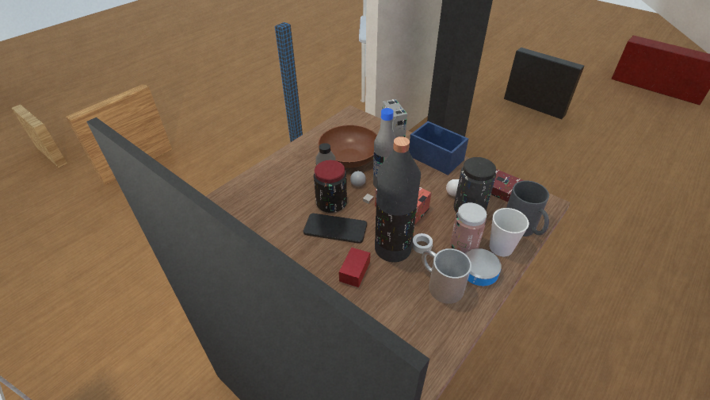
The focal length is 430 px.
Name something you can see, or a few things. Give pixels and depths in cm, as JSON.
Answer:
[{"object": "phone", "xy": [335, 228], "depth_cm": 106.8}, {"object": "bottle", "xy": [396, 203], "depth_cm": 86.9}, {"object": "jar", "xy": [468, 227], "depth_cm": 94.4}, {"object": "ball", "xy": [357, 178], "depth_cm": 116.1}]

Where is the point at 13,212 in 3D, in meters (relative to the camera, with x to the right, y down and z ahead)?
(-1.820, 0.066, 2.295)

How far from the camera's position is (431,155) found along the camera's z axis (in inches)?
48.20

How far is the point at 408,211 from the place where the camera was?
0.892m

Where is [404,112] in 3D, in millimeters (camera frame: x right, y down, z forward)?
(135, -239, 1172)

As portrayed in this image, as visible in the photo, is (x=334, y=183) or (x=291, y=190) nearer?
(x=334, y=183)

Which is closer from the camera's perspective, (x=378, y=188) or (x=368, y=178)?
(x=378, y=188)

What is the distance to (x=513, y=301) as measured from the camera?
186.9 centimetres

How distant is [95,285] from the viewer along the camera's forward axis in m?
1.950

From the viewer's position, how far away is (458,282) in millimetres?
868

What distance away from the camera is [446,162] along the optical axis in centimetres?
120.1

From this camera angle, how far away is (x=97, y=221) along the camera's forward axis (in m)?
2.243

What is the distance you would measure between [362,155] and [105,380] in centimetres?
131.5

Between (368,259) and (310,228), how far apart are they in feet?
0.594

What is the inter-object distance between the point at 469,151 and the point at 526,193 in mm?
1633

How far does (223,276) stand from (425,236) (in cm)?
47.5

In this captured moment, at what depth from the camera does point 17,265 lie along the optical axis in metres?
2.036

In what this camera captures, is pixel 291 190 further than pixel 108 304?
No
